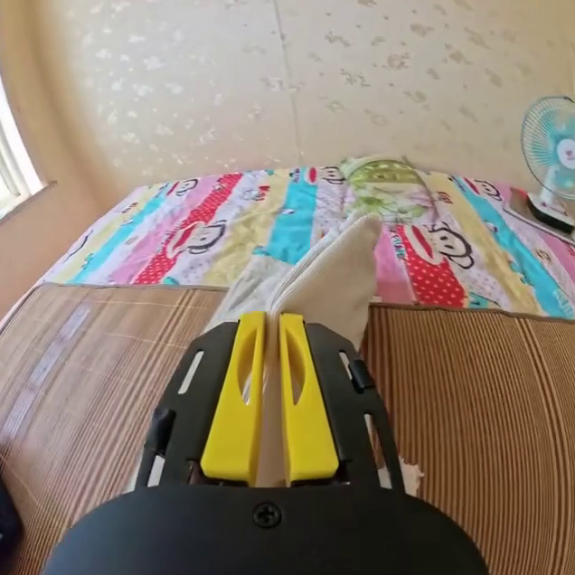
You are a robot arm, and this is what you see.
From the viewpoint of this photo, the point at x=475, y=184 is 95.6 centimetres away.
Of the point at x=244, y=171 and the point at x=445, y=296, the one sitting further away is the point at x=244, y=171.
The point at x=71, y=196 appears at a camera distance of 124.8 centimetres.
In the depth comparison of the point at x=51, y=427 and the point at x=130, y=212, the closer one is the point at x=51, y=427.
In the real scene, the point at x=51, y=427 and the point at x=244, y=171 are separated by 130.9 centimetres, point to point.
Measured point to point, the point at x=71, y=196 and the point at x=445, y=296 are 200.9 centimetres apart.
